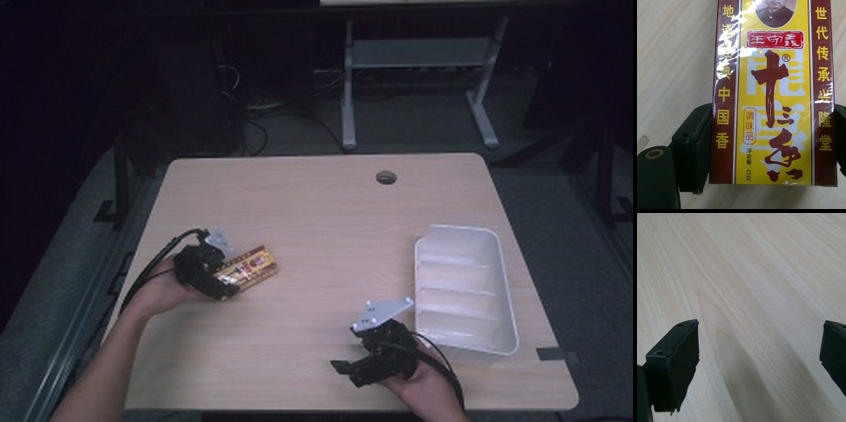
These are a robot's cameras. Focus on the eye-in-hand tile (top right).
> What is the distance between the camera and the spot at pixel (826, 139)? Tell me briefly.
The spot at pixel (826, 139) has a depth from the camera of 7.6 centimeters.
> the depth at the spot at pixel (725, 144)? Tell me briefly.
From the lens, the spot at pixel (725, 144) is about 8.0 centimeters away.
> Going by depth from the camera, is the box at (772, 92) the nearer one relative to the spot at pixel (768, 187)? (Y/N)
Y
